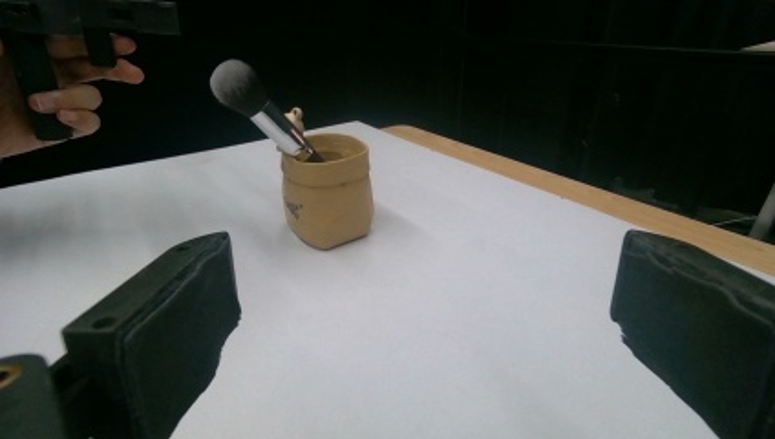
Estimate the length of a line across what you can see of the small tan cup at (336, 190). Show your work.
Physical span: about 7.0 cm
Endpoints: (284, 195), (370, 187)
Span in the image = sqrt((370 - 284)^2 + (195 - 187)^2) = 86 px
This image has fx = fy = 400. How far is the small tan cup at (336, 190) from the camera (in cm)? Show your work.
Distance = focal length * physical span / span in the image = 400 * 7.0 / 86 = 32.6 cm
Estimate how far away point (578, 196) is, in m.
0.454
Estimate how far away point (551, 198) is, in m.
0.413
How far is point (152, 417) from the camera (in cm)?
6.1
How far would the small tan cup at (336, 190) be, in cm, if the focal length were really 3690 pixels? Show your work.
Distance = focal length * physical span / span in the image = 3690 * 7.0 / 86 = 300.3 cm
